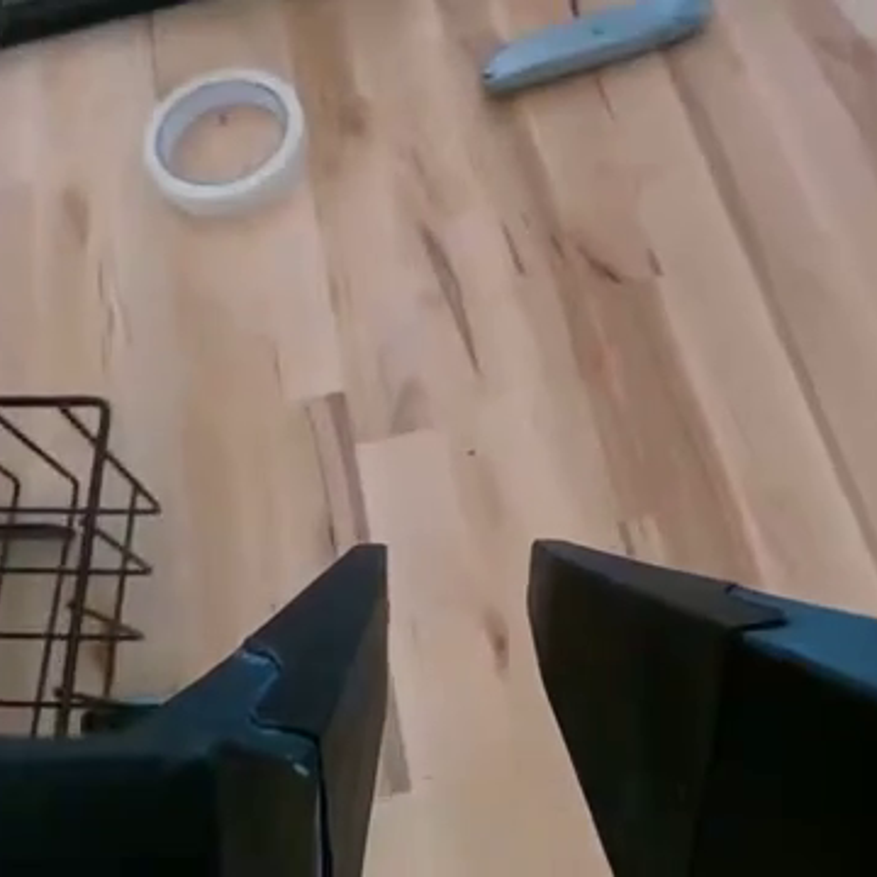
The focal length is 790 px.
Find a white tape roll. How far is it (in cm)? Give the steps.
Position in the image: (227, 88)
Edge pixels: (143, 154), (303, 131)
Span in pixels = √((303 − 143)² + (154 − 131)²) = 162 px
Physical span ≈ 9.8 cm
Depth = focal length × physical span ÷ span in pixels = 790 × 9.8 ÷ 162 = 47.8 cm
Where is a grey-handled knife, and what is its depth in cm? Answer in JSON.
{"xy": [556, 52], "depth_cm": 46.8}
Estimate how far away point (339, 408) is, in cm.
41.7
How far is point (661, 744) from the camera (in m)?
0.073
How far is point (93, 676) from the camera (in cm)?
37.9
